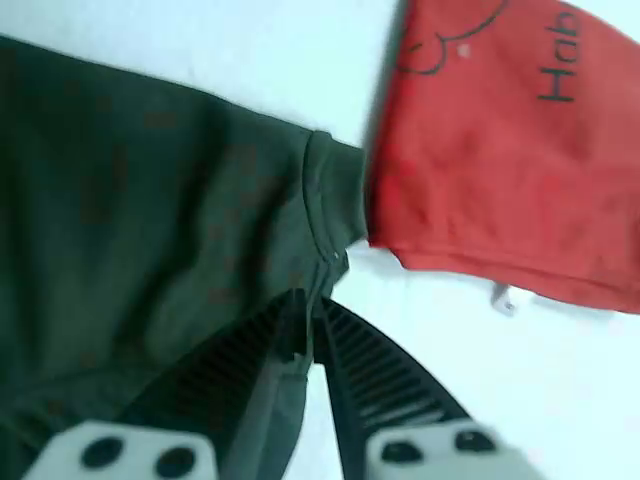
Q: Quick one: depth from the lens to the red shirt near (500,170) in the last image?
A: 21.1 centimetres
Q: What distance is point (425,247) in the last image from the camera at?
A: 20.7 centimetres
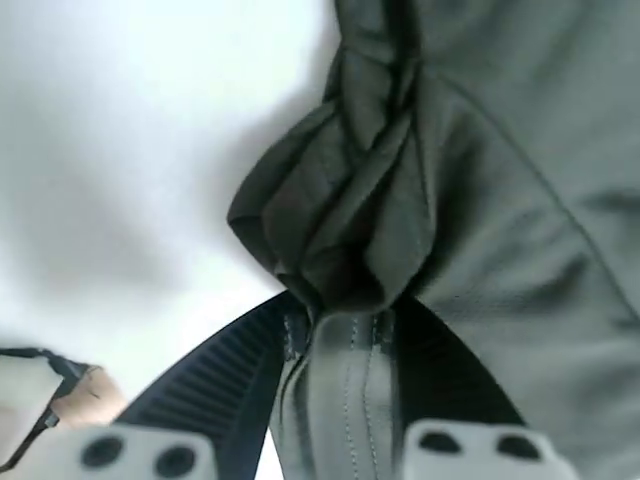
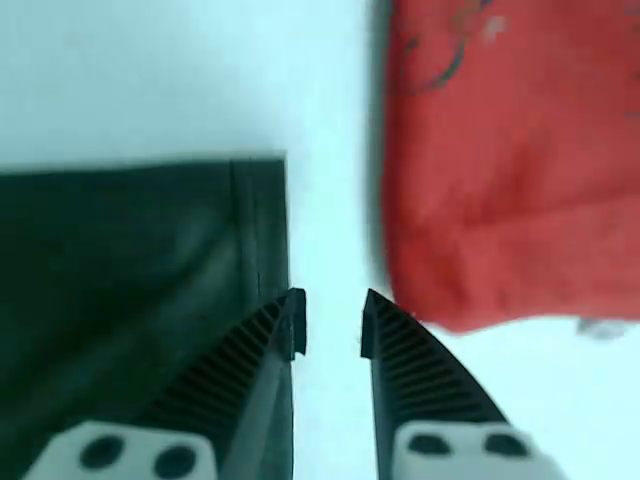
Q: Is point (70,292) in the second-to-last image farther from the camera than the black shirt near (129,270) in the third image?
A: No
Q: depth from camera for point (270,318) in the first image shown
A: 12.0 centimetres
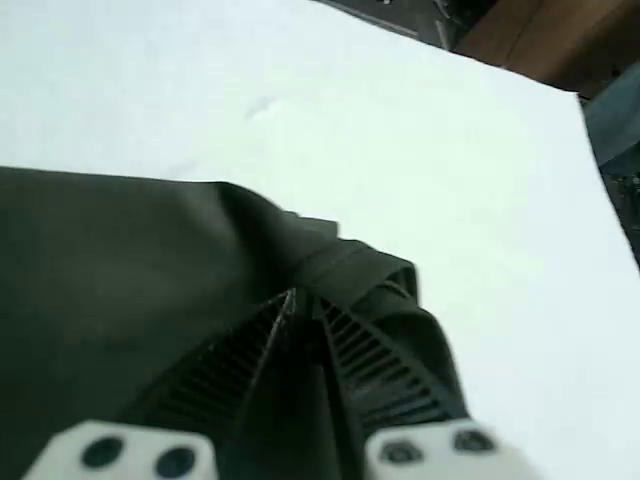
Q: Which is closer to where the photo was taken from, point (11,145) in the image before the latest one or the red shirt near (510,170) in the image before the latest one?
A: The red shirt near (510,170) in the image before the latest one
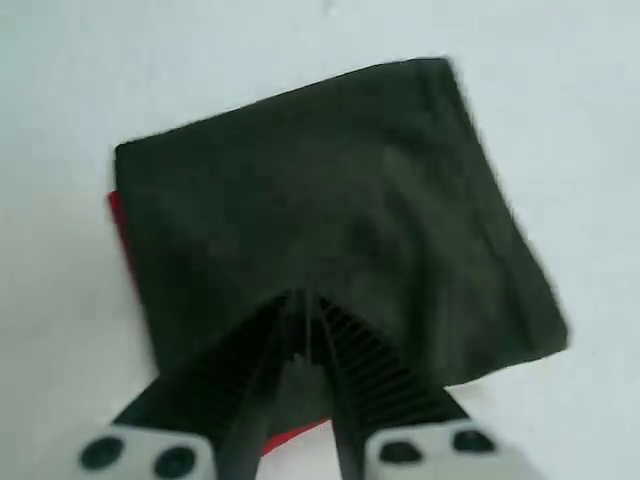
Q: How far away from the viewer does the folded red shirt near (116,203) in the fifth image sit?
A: 23.9 centimetres
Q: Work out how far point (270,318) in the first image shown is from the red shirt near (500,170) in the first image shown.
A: 14.2 centimetres
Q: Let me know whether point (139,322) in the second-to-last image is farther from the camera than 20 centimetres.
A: No
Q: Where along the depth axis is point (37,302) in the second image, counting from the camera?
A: 13.0 centimetres
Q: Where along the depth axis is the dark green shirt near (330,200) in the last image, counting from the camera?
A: 23.3 centimetres
